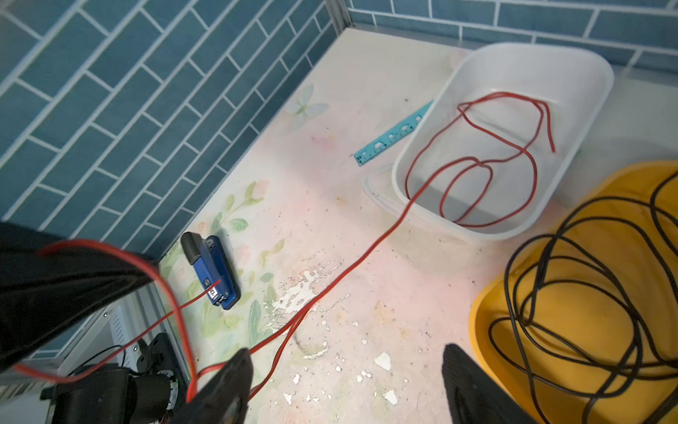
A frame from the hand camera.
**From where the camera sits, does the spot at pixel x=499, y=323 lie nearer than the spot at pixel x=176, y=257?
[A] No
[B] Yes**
B

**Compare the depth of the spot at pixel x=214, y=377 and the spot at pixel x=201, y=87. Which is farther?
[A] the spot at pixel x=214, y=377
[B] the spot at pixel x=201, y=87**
B

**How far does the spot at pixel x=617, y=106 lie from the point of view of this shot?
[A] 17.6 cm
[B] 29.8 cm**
B

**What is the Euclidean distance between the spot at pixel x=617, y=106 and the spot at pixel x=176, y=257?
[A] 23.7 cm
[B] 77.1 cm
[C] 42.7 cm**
B

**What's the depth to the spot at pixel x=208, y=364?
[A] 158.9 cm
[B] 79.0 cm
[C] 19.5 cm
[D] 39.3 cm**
D

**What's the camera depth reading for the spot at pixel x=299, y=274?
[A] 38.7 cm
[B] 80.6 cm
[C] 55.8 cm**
A

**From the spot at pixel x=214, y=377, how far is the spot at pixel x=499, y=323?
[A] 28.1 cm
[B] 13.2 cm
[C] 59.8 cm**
A

